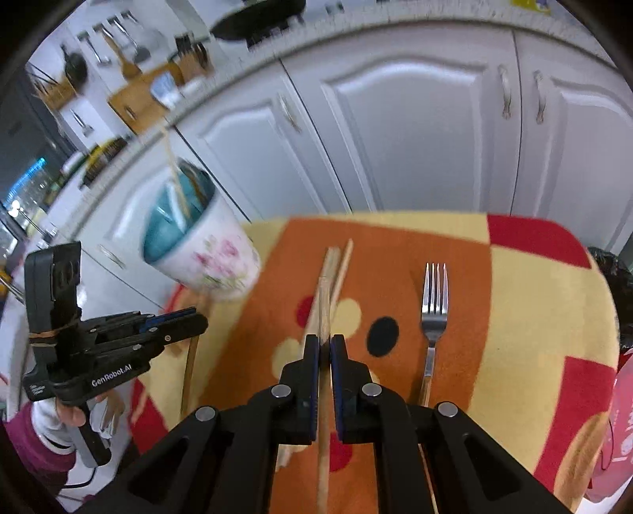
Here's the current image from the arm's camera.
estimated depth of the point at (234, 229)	10.1 in
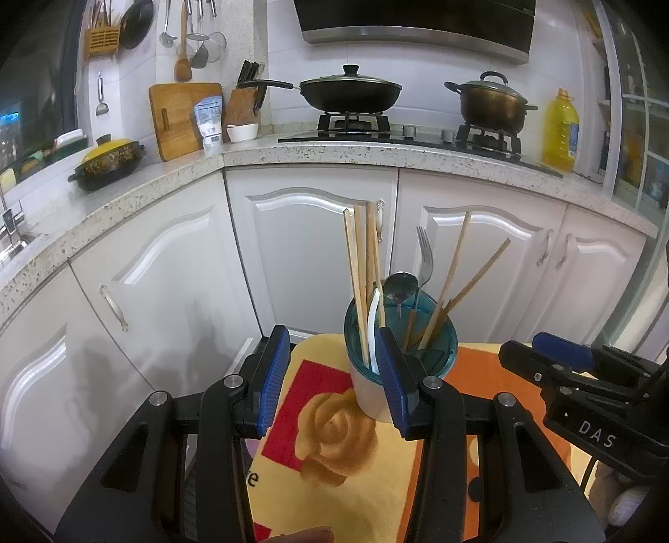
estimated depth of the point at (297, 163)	22.0 in
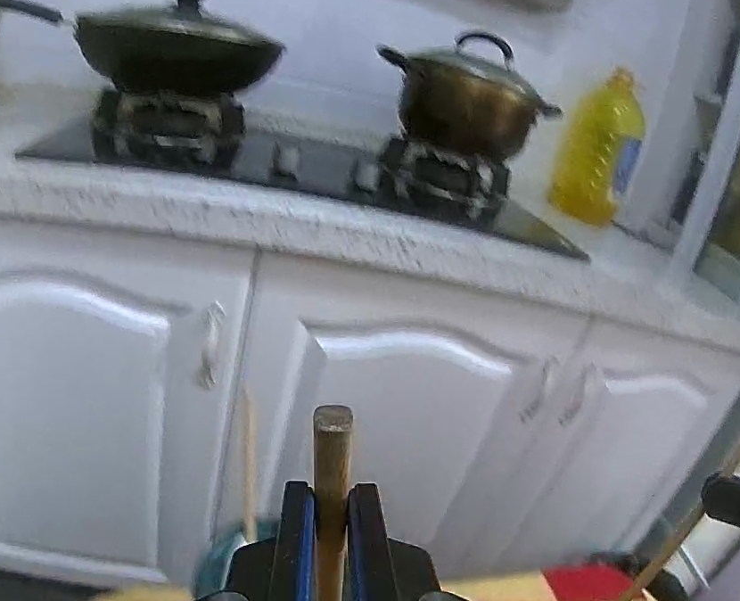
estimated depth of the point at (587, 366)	29.5 in
